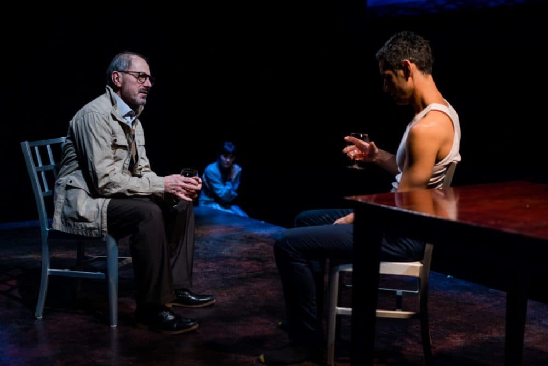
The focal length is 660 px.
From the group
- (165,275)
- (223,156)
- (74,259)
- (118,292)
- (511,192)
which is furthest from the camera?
(223,156)

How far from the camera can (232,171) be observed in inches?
247

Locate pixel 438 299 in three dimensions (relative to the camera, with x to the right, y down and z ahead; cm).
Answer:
(87, 62, 348)

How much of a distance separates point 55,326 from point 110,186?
0.70 meters

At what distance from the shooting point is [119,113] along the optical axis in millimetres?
3090

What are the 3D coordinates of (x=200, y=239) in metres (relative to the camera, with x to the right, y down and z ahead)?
(-0.55, 0.42, 4.93)

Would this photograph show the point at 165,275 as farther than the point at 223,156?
No

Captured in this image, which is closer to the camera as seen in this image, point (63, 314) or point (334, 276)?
point (334, 276)

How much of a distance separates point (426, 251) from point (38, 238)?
3.41m

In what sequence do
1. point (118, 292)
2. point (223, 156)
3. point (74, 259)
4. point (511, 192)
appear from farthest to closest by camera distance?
1. point (223, 156)
2. point (74, 259)
3. point (118, 292)
4. point (511, 192)

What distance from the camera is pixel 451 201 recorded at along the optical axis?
77.2 inches

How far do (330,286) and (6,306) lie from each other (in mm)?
1778

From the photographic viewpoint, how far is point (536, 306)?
3.35 metres

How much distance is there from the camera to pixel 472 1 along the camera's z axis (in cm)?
526

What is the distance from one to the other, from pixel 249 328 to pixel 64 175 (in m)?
1.12

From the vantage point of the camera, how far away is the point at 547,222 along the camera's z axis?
1.65 metres

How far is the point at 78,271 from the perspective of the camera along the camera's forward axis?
3062 millimetres

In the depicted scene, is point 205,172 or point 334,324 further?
point 205,172

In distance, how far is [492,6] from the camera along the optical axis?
202 inches

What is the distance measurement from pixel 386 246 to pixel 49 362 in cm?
139

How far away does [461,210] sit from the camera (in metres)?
1.80

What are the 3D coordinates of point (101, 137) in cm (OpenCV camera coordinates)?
(-78, -21, 296)

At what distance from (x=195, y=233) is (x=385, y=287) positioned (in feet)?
5.99
